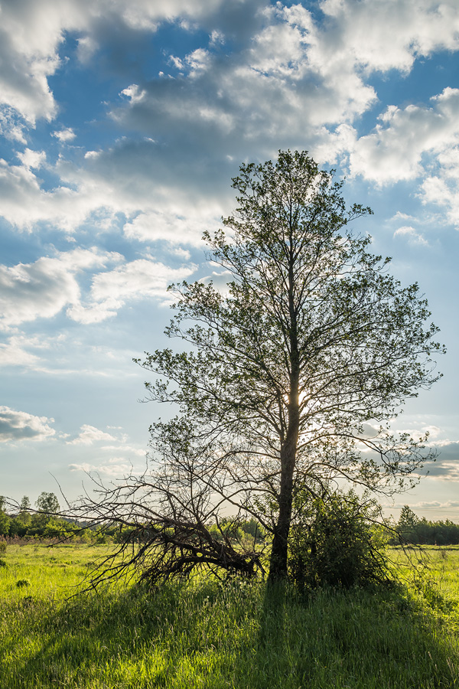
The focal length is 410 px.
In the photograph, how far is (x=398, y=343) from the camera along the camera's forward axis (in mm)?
13117

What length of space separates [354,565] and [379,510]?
1923mm

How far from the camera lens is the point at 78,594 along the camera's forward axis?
10.5 m

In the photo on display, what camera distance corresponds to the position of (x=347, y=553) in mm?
10250

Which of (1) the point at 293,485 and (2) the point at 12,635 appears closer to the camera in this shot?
(2) the point at 12,635

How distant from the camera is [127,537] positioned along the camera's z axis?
10.9m

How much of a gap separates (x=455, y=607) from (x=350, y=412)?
547 cm

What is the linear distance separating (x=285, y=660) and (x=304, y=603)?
3939 millimetres

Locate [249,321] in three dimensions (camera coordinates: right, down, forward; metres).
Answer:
(0.63, -0.75, 13.28)

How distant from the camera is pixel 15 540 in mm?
38031

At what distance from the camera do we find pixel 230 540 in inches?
474

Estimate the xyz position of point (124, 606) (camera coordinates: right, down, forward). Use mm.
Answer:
(-2337, 5821, 9125)

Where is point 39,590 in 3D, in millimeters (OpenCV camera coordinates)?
(-5760, 7452, 12445)

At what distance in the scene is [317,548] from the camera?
10.7 metres

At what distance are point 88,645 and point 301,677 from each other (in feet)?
12.2

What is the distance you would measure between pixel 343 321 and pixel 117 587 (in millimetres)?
10270

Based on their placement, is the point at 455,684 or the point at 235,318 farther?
the point at 235,318

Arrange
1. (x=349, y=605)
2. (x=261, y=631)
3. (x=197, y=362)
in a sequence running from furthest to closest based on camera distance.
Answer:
(x=197, y=362) > (x=349, y=605) > (x=261, y=631)

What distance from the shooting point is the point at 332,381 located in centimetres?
1329

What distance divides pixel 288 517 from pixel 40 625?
259 inches

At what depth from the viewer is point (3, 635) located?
311 inches

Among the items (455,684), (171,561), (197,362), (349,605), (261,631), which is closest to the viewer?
(455,684)

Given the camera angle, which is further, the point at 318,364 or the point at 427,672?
the point at 318,364
